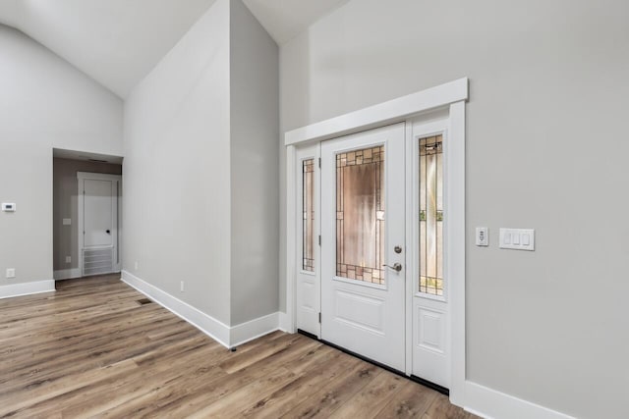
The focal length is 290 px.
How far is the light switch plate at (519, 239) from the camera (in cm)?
181.2
